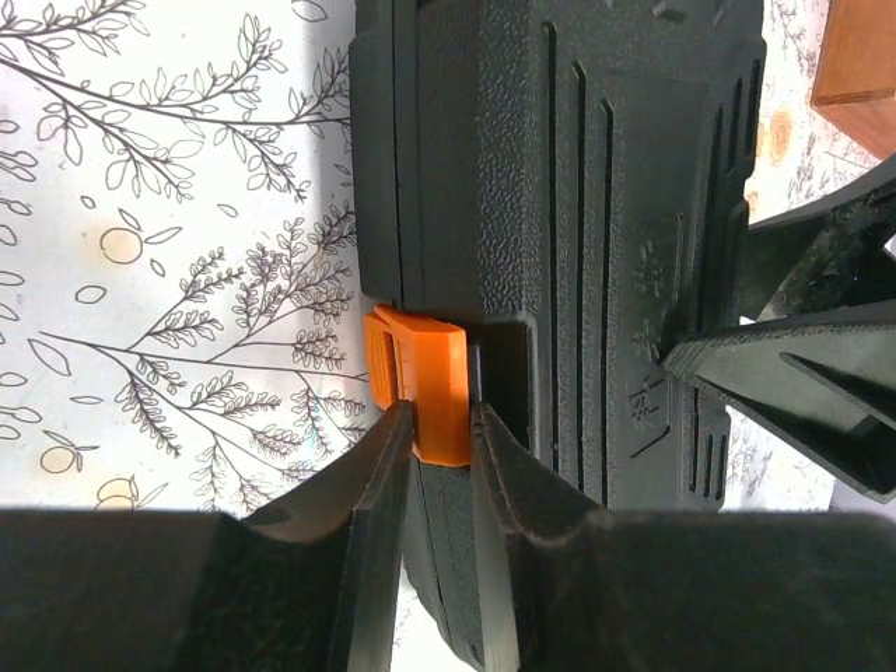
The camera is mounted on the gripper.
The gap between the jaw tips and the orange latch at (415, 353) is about 0.022 m.
